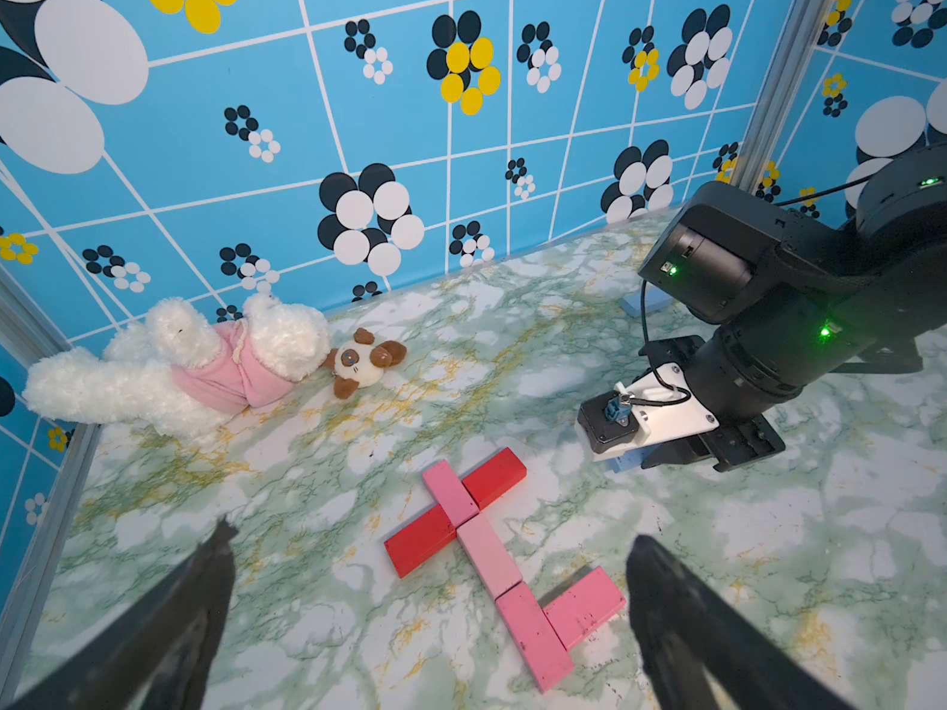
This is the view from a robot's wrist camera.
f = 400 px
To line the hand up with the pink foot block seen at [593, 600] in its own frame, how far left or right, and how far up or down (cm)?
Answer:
It's 13.6 centimetres to the right and 23.9 centimetres down.
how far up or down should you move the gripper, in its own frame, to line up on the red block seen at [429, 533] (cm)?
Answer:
For the arm to point straight at the red block seen at [429, 533], its up/down shift in the gripper frame is 23.8 centimetres down.
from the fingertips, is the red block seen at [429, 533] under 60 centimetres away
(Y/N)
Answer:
Y.
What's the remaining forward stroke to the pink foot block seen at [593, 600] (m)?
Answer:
0.133 metres more.
